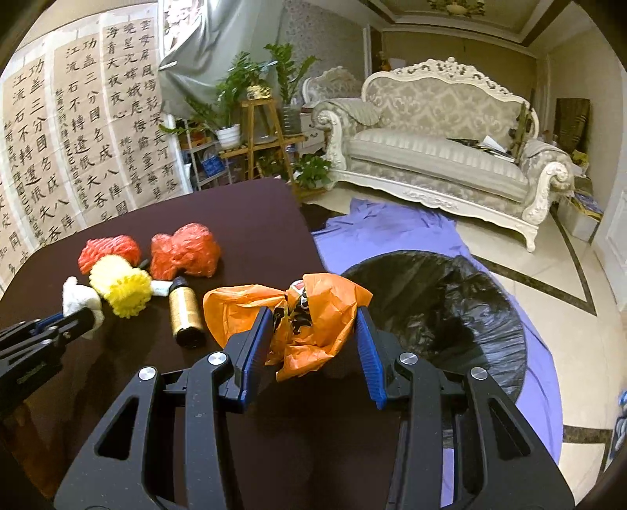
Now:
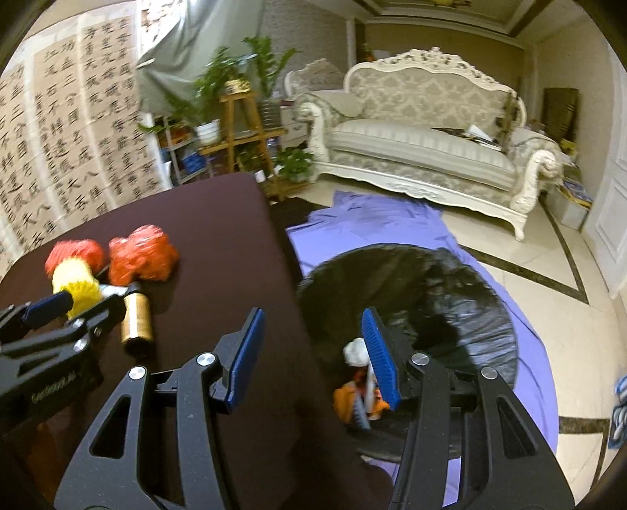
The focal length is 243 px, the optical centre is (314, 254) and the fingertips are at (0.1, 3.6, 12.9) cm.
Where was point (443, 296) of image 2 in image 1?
[459, 300]
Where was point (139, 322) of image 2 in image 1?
[190, 314]
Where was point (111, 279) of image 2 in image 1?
[152, 274]
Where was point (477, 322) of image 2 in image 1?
[490, 324]
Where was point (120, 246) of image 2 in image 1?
[164, 242]
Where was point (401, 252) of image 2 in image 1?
[422, 258]
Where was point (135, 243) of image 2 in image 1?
[182, 240]
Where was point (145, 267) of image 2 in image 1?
[192, 263]
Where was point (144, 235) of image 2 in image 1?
[191, 233]
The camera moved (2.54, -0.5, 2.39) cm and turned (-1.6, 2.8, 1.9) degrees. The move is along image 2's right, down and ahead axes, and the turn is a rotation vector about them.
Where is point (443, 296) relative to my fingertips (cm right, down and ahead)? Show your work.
Match in image 1: (459, 300)
Lens distortion: too large to triangulate
Depth by eye: about 29.8 cm
Right of the camera: about 17.7 cm
Down from the camera: about 5.8 cm
Offset = (right, down, depth) - fingertips = (17.7, 5.8, 29.8) - (0.1, 3.6, 12.9) = (17.6, 2.2, 16.9) cm
Between the fingers? no
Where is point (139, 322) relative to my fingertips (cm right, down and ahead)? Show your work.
Match in image 1: (190, 314)
Lens distortion: too large to triangulate
Depth by eye: about 13.3 cm
Right of the camera: about -12.3 cm
Down from the camera: about 4.8 cm
Offset = (right, down, depth) - fingertips = (-12.3, 4.8, 13.3) - (0.1, 3.6, 12.9) = (-12.4, 1.2, 0.4) cm
Between the fingers? no
